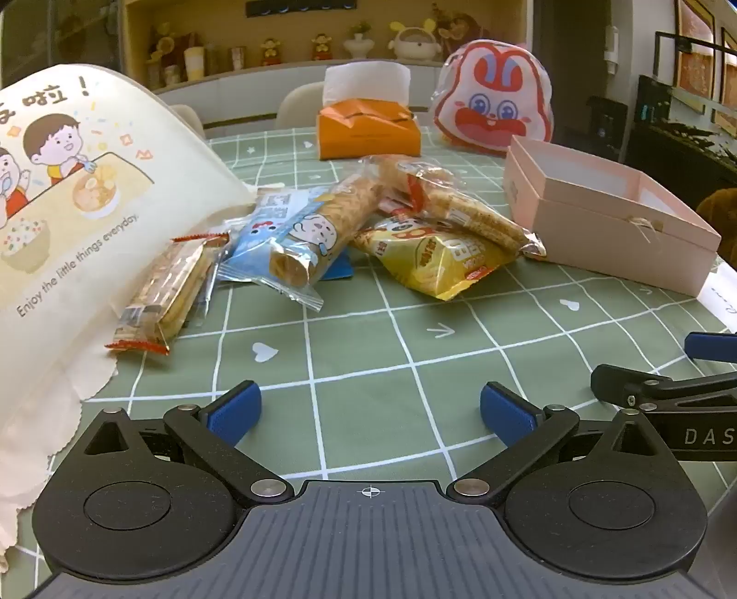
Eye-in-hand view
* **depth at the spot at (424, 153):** 50 cm
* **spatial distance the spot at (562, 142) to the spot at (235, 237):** 258 cm
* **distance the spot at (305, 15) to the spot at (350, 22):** 20 cm
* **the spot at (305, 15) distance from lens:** 107 cm
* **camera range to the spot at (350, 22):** 112 cm
